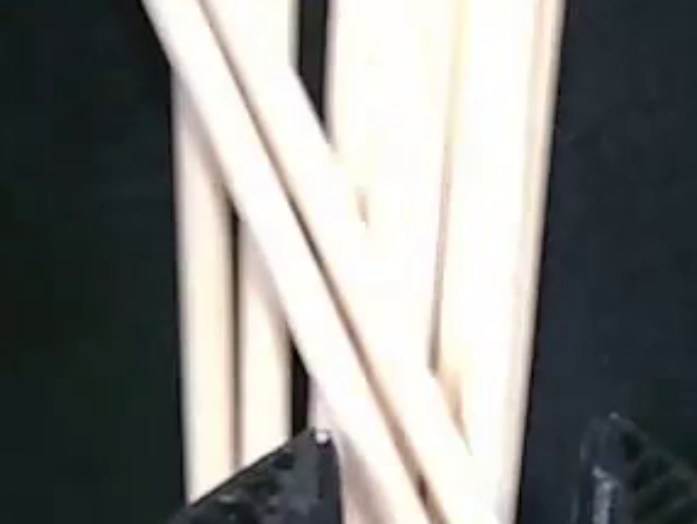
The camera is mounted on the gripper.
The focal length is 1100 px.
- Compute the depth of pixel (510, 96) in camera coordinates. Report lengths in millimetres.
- 129 millimetres.
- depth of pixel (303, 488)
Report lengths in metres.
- 0.118 metres.
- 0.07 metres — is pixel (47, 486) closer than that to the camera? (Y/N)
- N.
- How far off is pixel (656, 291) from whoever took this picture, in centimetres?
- 13.3 centimetres.
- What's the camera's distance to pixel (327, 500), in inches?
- 4.8 inches.
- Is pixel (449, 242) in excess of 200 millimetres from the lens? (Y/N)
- N.
